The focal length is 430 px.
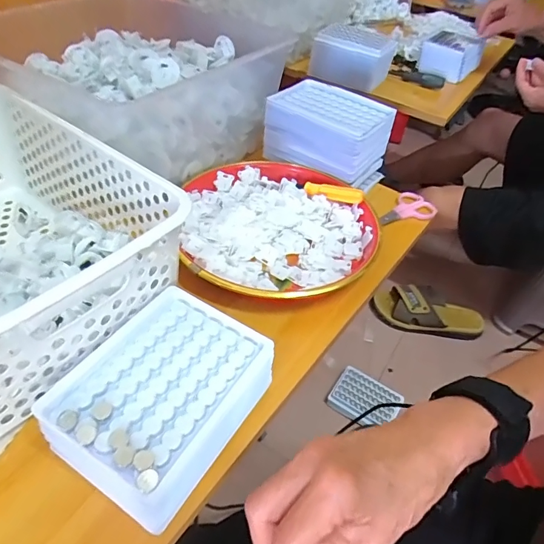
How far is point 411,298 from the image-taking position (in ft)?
3.392

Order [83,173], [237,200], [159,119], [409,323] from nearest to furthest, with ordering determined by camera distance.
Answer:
[83,173] < [159,119] < [237,200] < [409,323]

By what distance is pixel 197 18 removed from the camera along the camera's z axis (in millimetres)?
592

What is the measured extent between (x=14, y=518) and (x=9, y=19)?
2.103 ft

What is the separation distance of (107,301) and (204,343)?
0.241ft

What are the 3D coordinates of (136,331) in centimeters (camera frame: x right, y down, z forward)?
(-10.0, 4.3, 31.7)

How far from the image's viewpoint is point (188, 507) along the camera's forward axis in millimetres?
273

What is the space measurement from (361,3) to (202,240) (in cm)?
84.8

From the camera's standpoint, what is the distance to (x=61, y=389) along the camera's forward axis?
0.894 ft

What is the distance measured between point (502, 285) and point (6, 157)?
1.025m

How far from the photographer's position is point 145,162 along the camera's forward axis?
0.442 meters

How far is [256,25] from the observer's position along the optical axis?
796 millimetres

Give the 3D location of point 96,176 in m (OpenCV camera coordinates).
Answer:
(-0.158, -0.086, 0.388)

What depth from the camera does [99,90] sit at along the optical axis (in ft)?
1.474

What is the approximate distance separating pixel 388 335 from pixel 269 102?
67.5 centimetres

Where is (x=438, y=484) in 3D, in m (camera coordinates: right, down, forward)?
(0.092, 0.117, 0.238)

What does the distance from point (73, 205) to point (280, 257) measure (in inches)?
8.37

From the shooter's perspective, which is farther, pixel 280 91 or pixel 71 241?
pixel 280 91

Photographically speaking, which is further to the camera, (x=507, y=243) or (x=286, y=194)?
(x=507, y=243)

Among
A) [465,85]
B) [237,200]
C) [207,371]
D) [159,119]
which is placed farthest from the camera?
[465,85]

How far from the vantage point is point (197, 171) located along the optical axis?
1.650ft

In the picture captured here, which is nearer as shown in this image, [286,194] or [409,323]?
[286,194]

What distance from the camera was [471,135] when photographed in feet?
3.919
